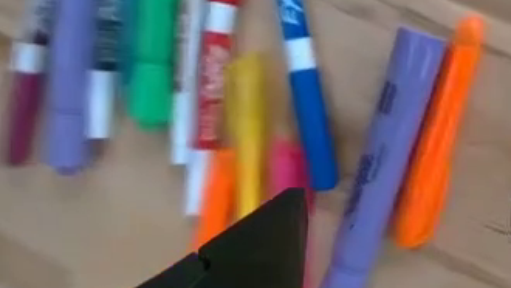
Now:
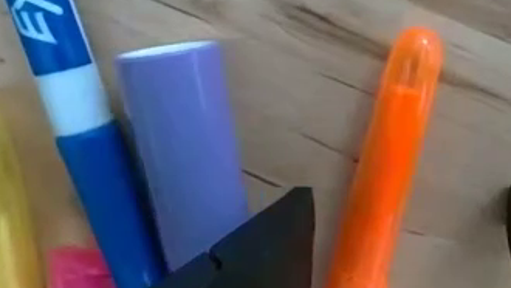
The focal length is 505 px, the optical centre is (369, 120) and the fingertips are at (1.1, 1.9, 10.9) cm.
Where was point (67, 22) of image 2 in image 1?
[303, 16]
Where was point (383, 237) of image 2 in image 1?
[445, 134]
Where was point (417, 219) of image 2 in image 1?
[475, 133]
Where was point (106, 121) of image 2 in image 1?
[313, 66]
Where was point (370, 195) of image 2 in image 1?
[438, 107]
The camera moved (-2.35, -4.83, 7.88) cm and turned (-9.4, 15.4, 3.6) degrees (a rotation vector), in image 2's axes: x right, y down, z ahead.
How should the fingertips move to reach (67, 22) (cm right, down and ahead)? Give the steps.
In image 1: (303, 16)
Lens distortion: small
With the camera's turn undone = (303, 16) rotated by (9.4, -15.4, -3.6) degrees = (138, -77)
Shift in y = -77 - 22 = -99 px
Pixels from centre = -77 - 120 = -197 px
Depth = (focal length * move down - pixels from centre * move ahead) / shift = (505 * (-4.83) - (-197) * 7.88) / (-99) = (-2439.15 - (-1552.36)) / (-99) = -886.79 / (-99) = 9.0 cm
Right of the camera = (x - centre x) * depth / focal length = (67 - 369) * 9.0 / 505 = -5.4 cm
Down from the camera = (y - centre y) * depth / focal length = (22 - 120) * 9.0 / 505 = -1.7 cm
From the fingertips = (right, down, depth) - fingertips = (-5.4, -1.7, 9.0) - (1.1, 1.9, 10.9) = (-6.5, -3.6, -1.9) cm
Between the fingers? no
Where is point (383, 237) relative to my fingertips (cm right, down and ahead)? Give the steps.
In image 1: (445, 134)
Lens distortion: small
With the camera's turn undone = (445, 134) rotated by (9.4, -15.4, -3.6) degrees = (306, 50)
Shift in y = 50 - 237 = -187 px
Pixels from centre = 50 - 120 = -70 px
Depth = (focal length * move down - pixels from centre * move ahead) / shift = (505 * (-4.83) - (-70) * 7.88) / (-187) = (-2439.15 - (-551.6)) / (-187) = -1887.55 / (-187) = 10.1 cm
Right of the camera = (x - centre x) * depth / focal length = (383 - 369) * 10.1 / 505 = 0.3 cm
Down from the camera = (y - centre y) * depth / focal length = (237 - 120) * 10.1 / 505 = 2.3 cm
From the fingertips = (right, down, depth) - fingertips = (0.3, 2.3, 10.1) - (1.1, 1.9, 10.9) = (-0.8, 0.4, -0.8) cm
Between the fingers? yes
